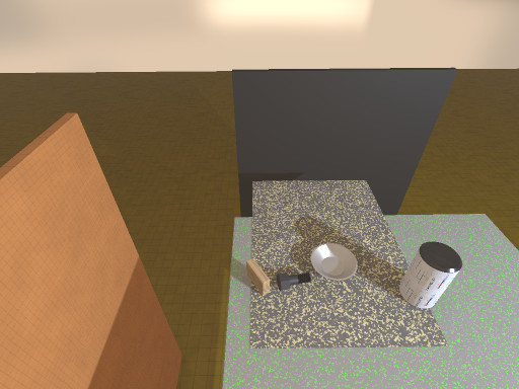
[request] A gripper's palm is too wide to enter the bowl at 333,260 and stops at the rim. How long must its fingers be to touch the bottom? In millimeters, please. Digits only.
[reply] 18
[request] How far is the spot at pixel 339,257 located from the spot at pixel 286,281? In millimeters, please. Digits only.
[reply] 143
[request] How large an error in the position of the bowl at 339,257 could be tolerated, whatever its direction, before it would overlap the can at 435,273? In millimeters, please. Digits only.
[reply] 85
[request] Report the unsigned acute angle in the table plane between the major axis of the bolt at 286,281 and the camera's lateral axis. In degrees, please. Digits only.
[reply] 11
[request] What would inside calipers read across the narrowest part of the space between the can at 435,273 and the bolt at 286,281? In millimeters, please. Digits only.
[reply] 174
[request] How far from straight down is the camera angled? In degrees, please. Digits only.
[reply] 50
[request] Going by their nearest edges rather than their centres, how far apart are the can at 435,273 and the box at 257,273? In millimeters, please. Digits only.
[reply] 256
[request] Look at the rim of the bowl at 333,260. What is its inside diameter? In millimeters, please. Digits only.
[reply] 88
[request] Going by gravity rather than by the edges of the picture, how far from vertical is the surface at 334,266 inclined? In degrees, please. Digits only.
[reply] 90
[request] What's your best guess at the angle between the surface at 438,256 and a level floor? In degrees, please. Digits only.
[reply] 0
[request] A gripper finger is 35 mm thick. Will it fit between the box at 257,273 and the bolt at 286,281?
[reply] No
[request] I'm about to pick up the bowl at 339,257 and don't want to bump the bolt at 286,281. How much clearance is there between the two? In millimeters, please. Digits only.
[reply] 15
